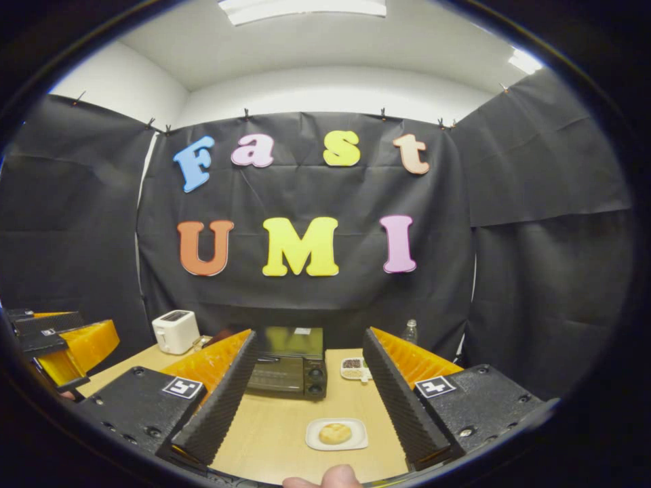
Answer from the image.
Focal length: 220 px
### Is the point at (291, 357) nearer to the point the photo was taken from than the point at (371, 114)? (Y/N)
Y

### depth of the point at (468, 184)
103.7 centimetres

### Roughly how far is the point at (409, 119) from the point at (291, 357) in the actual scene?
158.7 centimetres

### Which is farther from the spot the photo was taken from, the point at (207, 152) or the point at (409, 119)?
the point at (409, 119)

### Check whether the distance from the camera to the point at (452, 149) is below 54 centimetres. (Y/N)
N

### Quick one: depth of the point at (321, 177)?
106.3 centimetres

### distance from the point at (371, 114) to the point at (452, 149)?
58.0 centimetres

